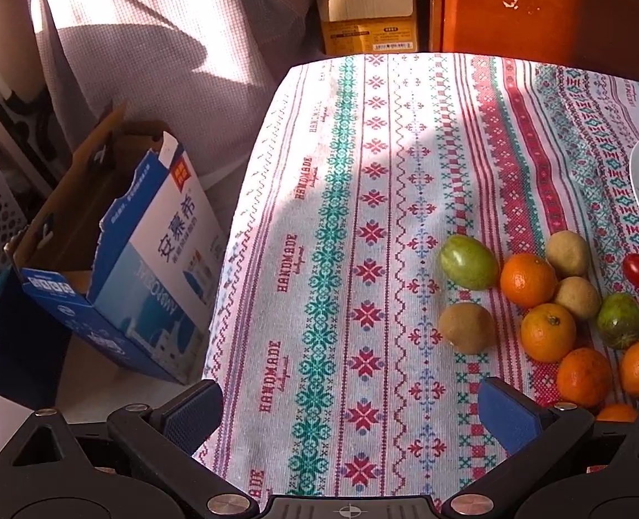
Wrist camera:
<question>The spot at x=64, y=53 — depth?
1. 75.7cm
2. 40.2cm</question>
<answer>2. 40.2cm</answer>
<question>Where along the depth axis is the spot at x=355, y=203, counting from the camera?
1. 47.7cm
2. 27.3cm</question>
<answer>2. 27.3cm</answer>
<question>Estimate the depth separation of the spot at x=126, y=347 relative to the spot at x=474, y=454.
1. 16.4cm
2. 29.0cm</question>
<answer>2. 29.0cm</answer>
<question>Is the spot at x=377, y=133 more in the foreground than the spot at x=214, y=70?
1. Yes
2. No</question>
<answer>1. Yes</answer>
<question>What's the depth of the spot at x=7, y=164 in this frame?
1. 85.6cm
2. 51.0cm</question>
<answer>2. 51.0cm</answer>
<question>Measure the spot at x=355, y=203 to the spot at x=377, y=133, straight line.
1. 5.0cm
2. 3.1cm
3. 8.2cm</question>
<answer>3. 8.2cm</answer>
